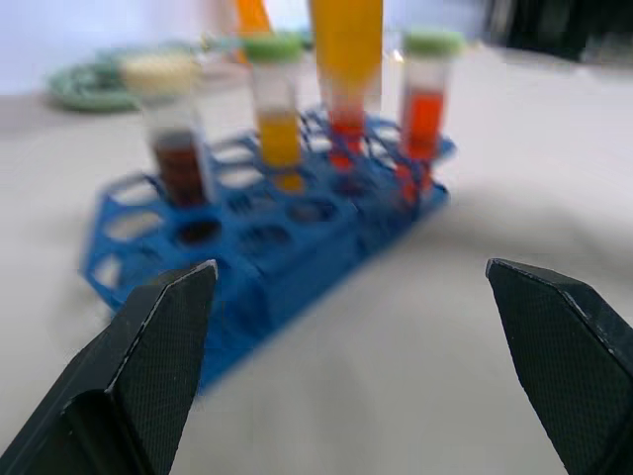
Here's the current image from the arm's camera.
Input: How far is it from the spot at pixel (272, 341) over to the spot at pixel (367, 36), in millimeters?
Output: About 153 millimeters.
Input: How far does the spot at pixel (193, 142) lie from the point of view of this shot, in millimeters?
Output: Approximately 194 millimeters.
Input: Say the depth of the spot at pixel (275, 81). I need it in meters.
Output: Somewhere near 0.220 meters.
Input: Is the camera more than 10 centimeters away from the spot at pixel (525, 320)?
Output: No
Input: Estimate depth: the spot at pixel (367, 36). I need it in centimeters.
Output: It's about 18.0 centimeters away.
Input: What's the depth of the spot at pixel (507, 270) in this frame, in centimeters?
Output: Roughly 9.2 centimeters from the viewpoint.
